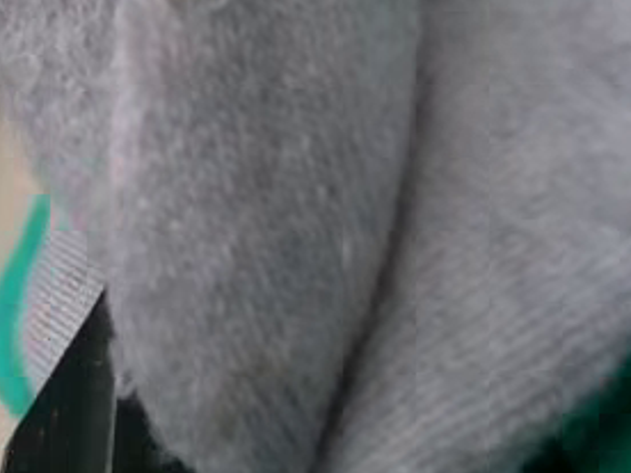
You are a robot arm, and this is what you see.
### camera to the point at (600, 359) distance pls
62 mm

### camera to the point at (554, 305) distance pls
61 mm

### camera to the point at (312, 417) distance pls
63 mm

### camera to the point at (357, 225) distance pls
62 mm

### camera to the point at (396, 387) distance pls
63 mm

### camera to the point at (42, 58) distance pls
67 mm

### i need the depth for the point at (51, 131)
67 mm

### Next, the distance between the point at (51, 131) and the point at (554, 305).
38 mm

